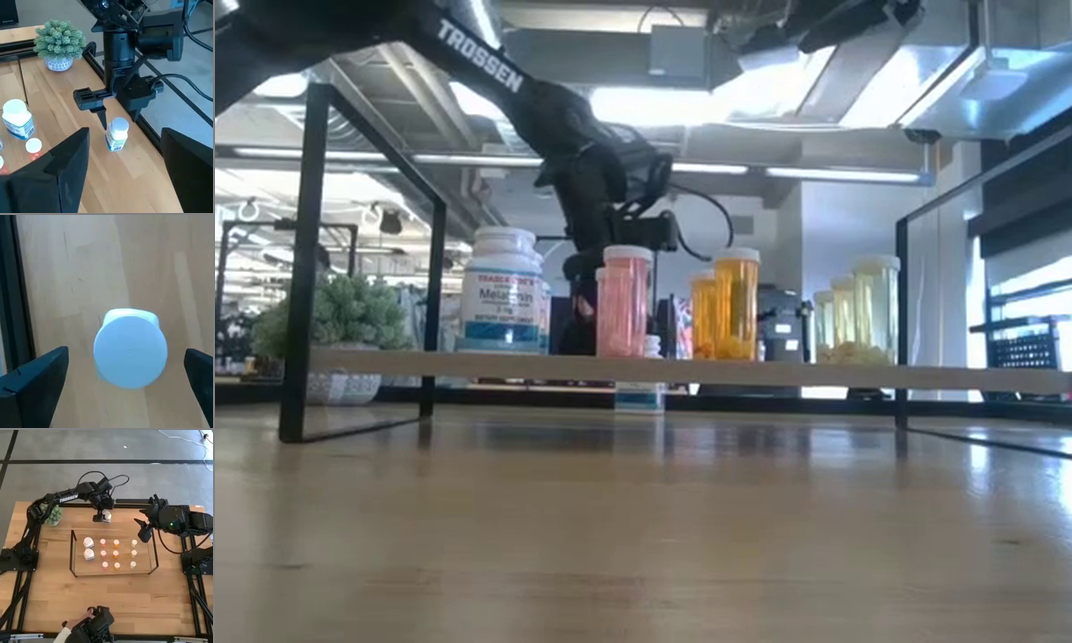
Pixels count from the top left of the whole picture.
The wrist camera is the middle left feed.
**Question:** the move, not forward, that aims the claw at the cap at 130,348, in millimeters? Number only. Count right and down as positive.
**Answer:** (0, -9)

